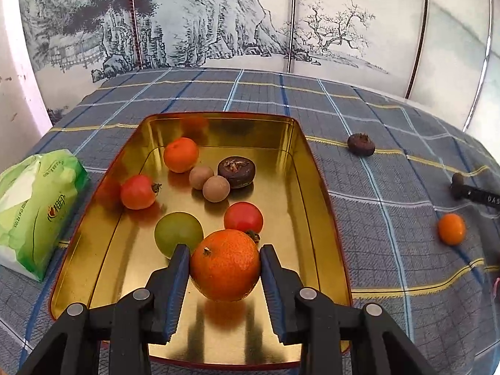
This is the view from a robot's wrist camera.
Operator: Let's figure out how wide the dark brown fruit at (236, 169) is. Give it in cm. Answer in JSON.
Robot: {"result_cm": 3.6}
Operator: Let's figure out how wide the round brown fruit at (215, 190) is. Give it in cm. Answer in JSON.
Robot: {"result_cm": 2.5}
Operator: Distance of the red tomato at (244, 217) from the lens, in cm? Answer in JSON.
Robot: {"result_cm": 17.0}
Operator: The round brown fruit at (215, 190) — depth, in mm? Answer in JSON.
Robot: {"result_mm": 204}
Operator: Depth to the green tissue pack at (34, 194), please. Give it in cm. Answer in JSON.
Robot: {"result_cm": 15.1}
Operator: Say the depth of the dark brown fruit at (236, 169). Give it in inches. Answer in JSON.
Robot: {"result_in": 8.6}
